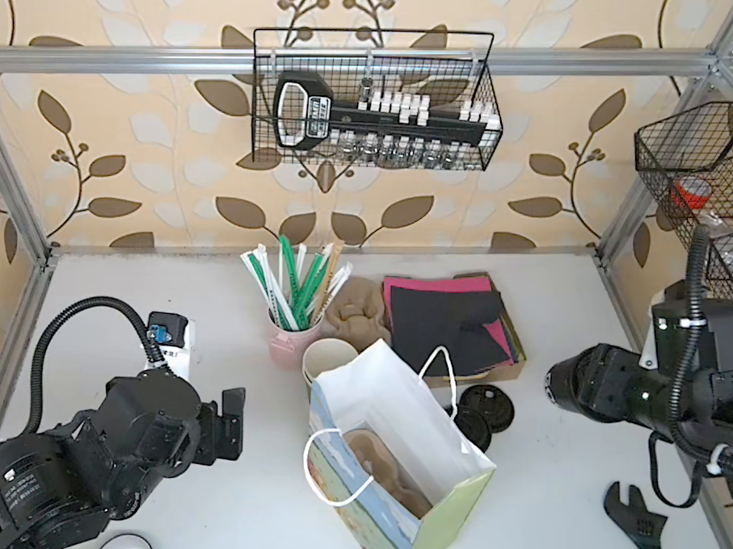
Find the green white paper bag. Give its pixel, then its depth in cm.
(403, 471), 87.6 cm
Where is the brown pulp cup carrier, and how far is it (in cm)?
(378, 459), 90.5 cm
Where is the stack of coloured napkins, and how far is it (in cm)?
(440, 326), 101.9 cm
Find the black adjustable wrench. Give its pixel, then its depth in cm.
(646, 527), 85.8 cm
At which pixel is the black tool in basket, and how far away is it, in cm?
(305, 113), 85.7 cm
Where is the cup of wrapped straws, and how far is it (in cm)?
(295, 287), 99.1 cm
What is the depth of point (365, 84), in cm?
81.2
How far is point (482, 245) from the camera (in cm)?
125.6
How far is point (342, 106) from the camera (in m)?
0.84
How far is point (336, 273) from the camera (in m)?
0.95
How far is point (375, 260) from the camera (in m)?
1.22
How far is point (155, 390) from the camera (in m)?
0.45
